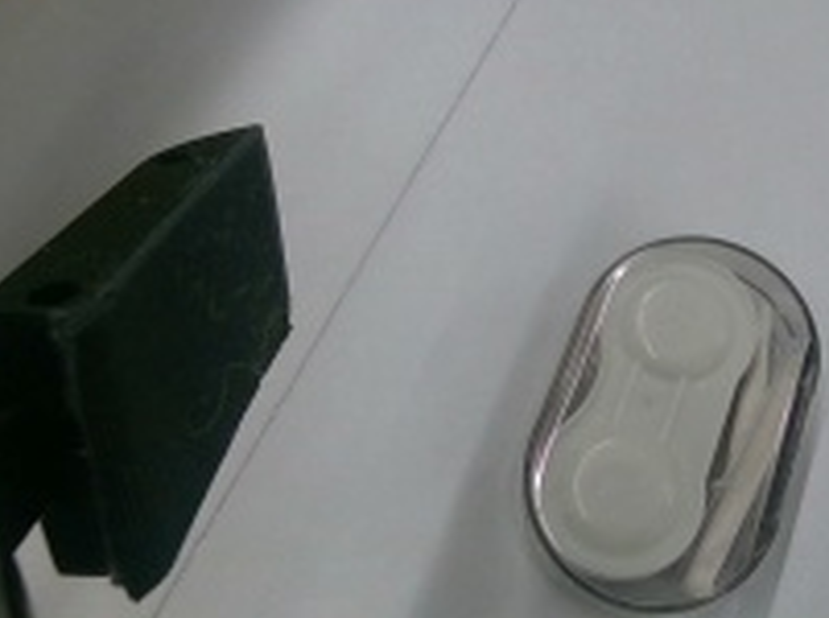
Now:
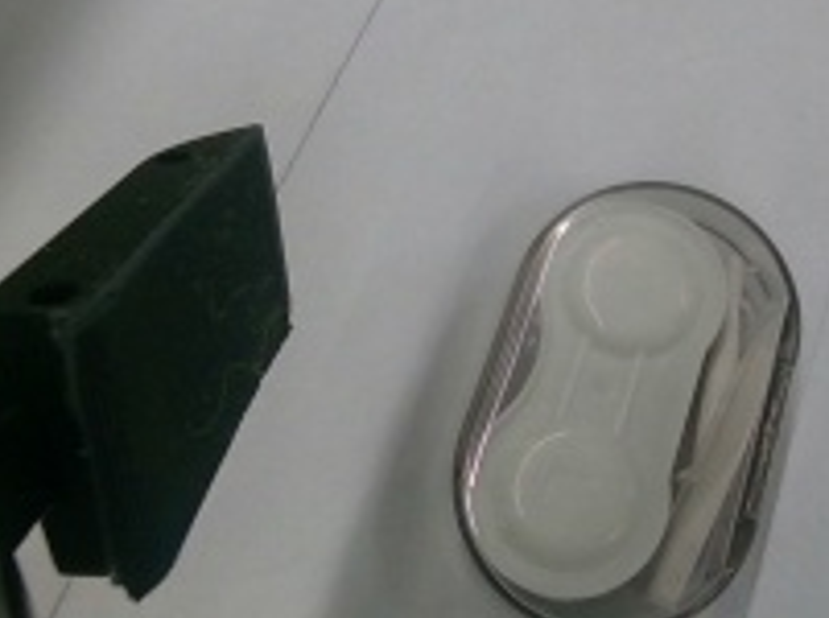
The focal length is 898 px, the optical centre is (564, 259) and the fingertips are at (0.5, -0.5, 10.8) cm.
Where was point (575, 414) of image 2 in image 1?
[627, 424]
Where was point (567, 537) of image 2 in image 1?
[618, 526]
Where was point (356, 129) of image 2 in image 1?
[445, 188]
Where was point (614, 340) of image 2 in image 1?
[661, 365]
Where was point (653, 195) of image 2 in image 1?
[696, 248]
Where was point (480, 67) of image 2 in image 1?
[551, 140]
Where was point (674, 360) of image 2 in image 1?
[711, 384]
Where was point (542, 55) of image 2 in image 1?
[604, 131]
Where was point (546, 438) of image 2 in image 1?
[602, 443]
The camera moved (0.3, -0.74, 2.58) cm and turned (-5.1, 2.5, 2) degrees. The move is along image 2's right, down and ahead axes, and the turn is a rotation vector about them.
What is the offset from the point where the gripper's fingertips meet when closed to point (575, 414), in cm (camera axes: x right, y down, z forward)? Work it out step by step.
In image 1: (627, 424)
Lens distortion: small
With the camera's turn undone = (627, 424) rotated by (5.1, -2.5, -2) degrees = (591, 341)
Disparity in y = 341 − 414 = -73 px
Pixels from centre = 341 − 259 = 82 px
Depth = (focal length × move down − pixels from centre × move ahead) ÷ disparity = (898 × (-0.74) − 82 × 2.58) ÷ (-73) = (-664.52 − 211.56) ÷ (-73) = -876.08 ÷ (-73) = 12.0 cm
Right of the camera = (x − centre x) × depth ÷ focal length = (575 − 564) × 12.0 ÷ 898 = 0.1 cm
Down from the camera = (y − centre y) × depth ÷ focal length = (414 − 259) × 12.0 ÷ 898 = 2.1 cm
From the fingertips = (right, down, depth) − fingertips = (0.1, 2.1, 12.0) − (0.5, -0.5, 10.8) = (-0.4, 2.6, 1.2) cm
Would closing now pinch that exact spot? no
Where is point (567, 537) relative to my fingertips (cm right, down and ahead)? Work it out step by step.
In image 1: (618, 526)
Lens distortion: small
With the camera's turn undone = (618, 526) rotated by (5.1, -2.5, -2) degrees = (586, 439)
Disparity in y = 439 − 537 = -98 px
Pixels from centre = 439 − 259 = 180 px
Depth = (focal length × move down − pixels from centre × move ahead) ÷ disparity = (898 × (-0.74) − 180 × 2.58) ÷ (-98) = (-664.52 − 464.4) ÷ (-98) = -1128.92 ÷ (-98) = 11.5 cm
Right of the camera = (x − centre x) × depth ÷ focal length = (567 − 564) × 11.5 ÷ 898 = 0.0 cm
Down from the camera = (y − centre y) × depth ÷ focal length = (537 − 259) × 11.5 ÷ 898 = 3.6 cm
From the fingertips = (right, down, depth) − fingertips = (0.0, 3.6, 11.5) − (0.5, -0.5, 10.8) = (-0.5, 4.1, 0.7) cm
Would closing now pinch that exact spot? no
